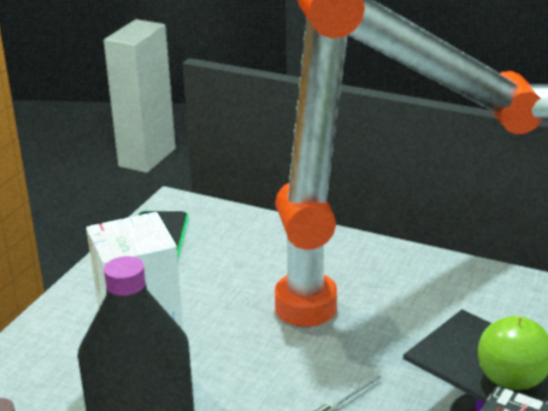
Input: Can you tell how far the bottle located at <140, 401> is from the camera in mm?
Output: 801
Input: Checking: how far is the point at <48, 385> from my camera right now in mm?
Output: 1150
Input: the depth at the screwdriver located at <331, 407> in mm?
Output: 1088
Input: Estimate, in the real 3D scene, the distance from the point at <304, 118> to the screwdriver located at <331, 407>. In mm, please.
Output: 306
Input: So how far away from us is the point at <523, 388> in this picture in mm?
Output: 985
